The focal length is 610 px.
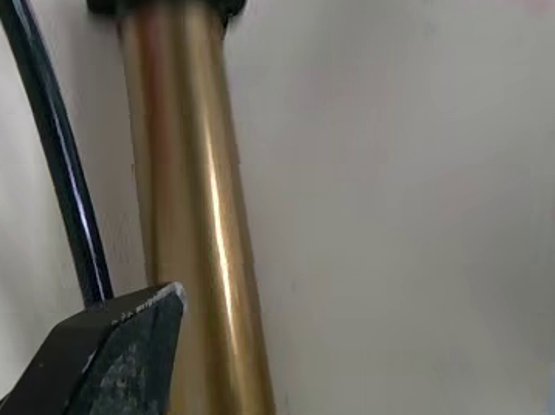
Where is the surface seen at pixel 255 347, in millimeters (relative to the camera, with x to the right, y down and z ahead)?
(-5, 35, 150)

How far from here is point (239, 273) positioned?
153 mm

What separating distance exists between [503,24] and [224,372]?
0.177 metres

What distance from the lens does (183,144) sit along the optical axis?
15.8 centimetres

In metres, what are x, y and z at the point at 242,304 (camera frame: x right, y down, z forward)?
(-0.008, 0.024, 0.151)

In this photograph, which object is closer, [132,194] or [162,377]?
[162,377]

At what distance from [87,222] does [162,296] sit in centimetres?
6.1

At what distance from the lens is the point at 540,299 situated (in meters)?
0.201

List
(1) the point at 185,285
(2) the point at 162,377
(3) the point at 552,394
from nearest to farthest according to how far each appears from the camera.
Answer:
1. (2) the point at 162,377
2. (1) the point at 185,285
3. (3) the point at 552,394

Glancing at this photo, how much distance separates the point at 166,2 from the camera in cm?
16.7

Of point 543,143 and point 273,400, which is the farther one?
point 543,143

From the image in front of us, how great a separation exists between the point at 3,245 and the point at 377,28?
0.461 ft

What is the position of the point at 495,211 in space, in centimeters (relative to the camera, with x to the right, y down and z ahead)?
(7.6, 0.1, 20.7)

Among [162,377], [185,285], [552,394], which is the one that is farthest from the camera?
[552,394]

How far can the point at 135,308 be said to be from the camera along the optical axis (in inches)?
3.30

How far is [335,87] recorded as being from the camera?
0.671 feet

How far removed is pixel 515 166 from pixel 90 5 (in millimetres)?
149

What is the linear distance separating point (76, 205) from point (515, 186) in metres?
0.148

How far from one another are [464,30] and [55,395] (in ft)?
0.685

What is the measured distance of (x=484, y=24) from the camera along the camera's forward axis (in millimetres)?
234

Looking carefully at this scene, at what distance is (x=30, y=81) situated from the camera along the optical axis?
141 mm

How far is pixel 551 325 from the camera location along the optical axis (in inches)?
7.83
